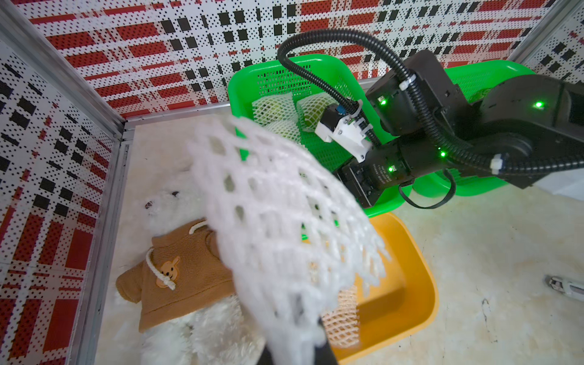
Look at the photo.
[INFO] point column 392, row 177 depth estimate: 254 mm
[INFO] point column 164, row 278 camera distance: 270 mm
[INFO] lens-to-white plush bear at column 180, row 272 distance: 275 mm
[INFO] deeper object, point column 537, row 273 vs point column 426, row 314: point column 537, row 273
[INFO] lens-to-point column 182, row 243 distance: 291 mm
